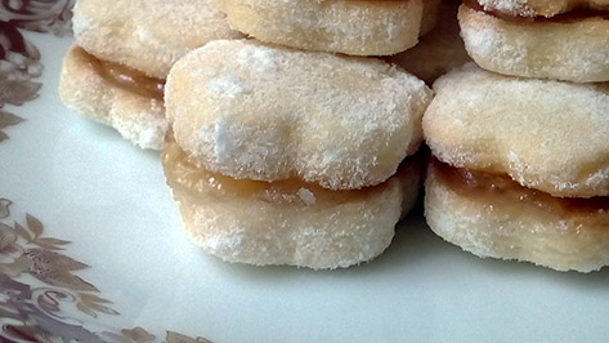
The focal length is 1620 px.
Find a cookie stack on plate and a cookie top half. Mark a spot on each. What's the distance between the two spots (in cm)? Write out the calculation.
Cookie stack on plate: at (558, 58), depth: about 31.3 cm
Cookie top half: at (294, 115), depth: about 30.4 cm
Offset in the image plane: about 5.1 cm
Depth offset = 31.3 - 30.4 = 0.9 cm
Straight-line distance = sqrt(offset in the image plane^2 + depth offset^2) = sqrt(5.1^2 + 0.9^2) = 5.2 cm
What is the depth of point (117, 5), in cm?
34.7
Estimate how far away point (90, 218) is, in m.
0.33
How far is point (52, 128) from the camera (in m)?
0.36
